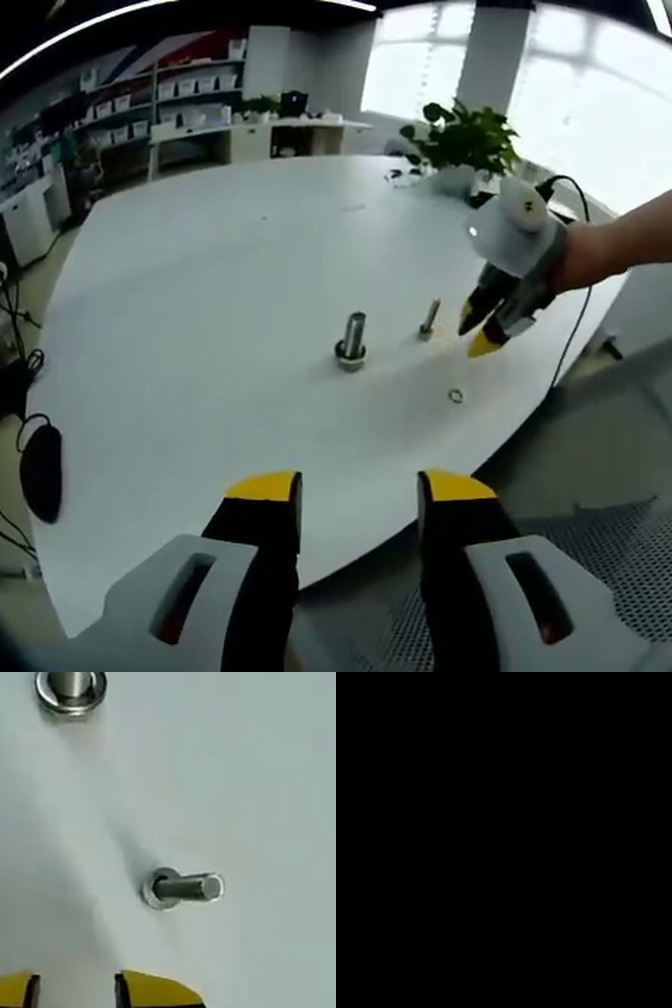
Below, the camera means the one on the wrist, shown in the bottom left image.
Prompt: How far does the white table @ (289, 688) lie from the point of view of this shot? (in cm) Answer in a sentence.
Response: Relative to the camera, the white table @ (289, 688) sits at a depth of 22.1 cm.

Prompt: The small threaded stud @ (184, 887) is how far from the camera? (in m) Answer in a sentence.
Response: In camera coordinates, the small threaded stud @ (184, 887) has a depth of 0.121 m.

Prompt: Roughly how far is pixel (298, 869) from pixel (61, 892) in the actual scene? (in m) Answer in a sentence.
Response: The distance of pixel (298, 869) from pixel (61, 892) is about 0.140 m.

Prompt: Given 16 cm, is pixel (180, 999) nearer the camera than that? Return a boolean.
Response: True

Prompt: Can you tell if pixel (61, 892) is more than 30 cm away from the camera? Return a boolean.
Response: False

